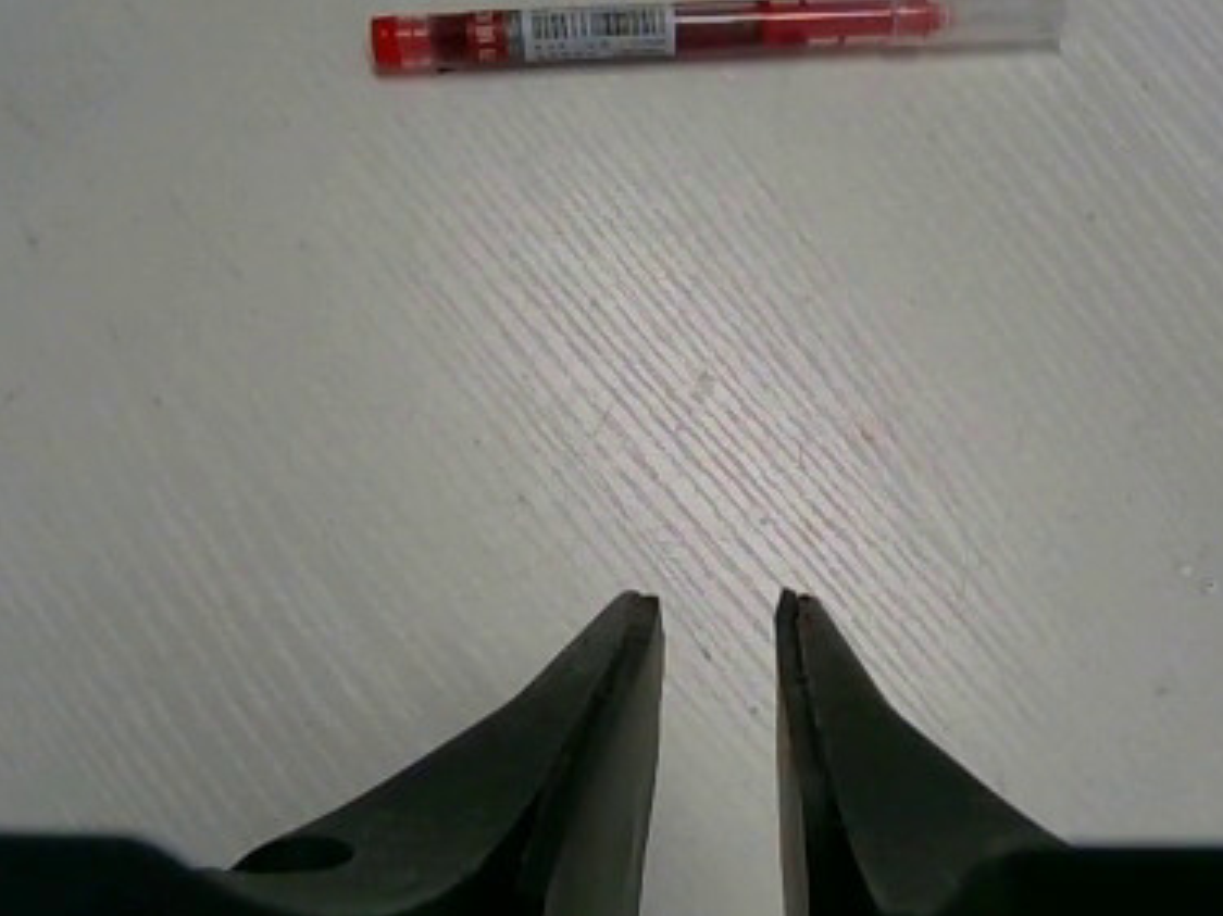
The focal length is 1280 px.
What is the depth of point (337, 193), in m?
0.243
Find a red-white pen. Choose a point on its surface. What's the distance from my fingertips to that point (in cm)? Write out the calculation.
Where the fingertips would meet: at (716, 628), depth ~ 14.9 cm
Red-white pen: at (895, 11), depth ~ 26.1 cm
Ahead = object depth - fingertip depth = 26.1 - 14.9 = 11.2 cm
Right of the fingertips ~ 3.2 cm
Down from the fingertips ~ -11.4 cm
Straight-line distance = sqrt(ahead**2 + right**2 + down**2) = sqrt(11.2**2 + 3.2**2 + (-11.4)**2) = 16.3 cm
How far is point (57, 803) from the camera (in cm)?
21.9
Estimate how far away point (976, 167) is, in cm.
26.3
